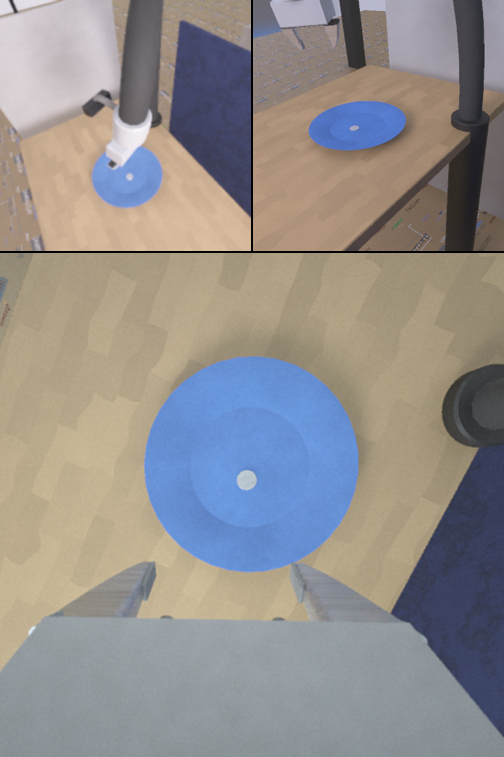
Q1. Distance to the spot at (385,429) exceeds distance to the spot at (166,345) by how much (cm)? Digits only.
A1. 5.0

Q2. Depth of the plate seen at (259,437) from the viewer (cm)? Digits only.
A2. 35.6

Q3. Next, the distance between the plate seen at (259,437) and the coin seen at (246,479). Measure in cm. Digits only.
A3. 5.1

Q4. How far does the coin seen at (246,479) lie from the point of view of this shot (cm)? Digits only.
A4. 35.8

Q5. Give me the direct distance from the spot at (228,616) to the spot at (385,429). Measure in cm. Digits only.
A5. 29.6

